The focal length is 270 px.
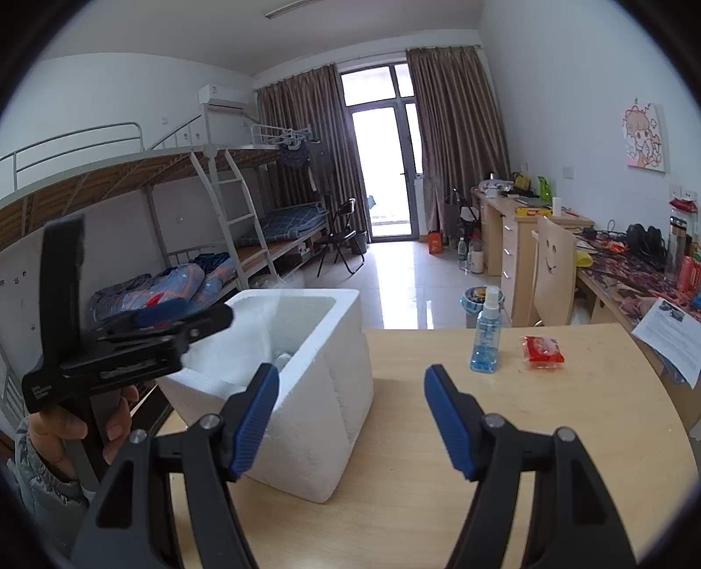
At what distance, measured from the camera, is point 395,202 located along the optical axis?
139.90 inches

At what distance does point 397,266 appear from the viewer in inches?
112.06

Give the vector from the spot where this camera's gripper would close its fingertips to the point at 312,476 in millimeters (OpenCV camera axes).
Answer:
(-34, 113, 60)

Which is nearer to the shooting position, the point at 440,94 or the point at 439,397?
the point at 439,397

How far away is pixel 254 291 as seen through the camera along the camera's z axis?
0.337 m

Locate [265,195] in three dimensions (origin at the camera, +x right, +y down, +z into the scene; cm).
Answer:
(-126.8, -154.0, 365.8)

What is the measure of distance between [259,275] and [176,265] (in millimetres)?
900

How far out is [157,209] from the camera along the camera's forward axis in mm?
2034

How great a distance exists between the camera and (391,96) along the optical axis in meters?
2.843

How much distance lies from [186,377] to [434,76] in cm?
380.5

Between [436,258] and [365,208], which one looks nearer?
[436,258]

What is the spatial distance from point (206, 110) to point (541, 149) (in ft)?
8.924

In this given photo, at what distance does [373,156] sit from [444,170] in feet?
3.254

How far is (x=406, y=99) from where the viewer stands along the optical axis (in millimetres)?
2798

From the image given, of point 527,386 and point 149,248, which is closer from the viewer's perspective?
point 527,386

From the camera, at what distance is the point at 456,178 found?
2958 mm

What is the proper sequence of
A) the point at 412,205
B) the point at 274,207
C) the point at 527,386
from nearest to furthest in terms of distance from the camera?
the point at 527,386 → the point at 412,205 → the point at 274,207

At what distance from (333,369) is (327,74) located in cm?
402.7

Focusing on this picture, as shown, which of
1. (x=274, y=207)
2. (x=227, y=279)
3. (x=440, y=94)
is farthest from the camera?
(x=274, y=207)

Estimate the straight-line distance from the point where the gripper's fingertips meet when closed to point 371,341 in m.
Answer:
0.348

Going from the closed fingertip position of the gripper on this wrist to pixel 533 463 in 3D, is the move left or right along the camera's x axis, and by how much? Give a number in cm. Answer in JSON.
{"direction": "right", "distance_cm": 5.7}

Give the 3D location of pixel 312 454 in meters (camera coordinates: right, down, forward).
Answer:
(-0.031, 0.126, 0.189)

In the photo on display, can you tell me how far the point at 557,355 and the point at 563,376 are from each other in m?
0.036

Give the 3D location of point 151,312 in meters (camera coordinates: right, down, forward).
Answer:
(-0.181, 0.013, 0.195)

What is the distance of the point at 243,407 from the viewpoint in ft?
0.276

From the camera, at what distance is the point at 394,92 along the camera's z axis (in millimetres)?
2795

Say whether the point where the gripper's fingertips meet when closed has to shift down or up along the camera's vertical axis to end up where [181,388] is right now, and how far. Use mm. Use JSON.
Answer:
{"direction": "down", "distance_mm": 37}
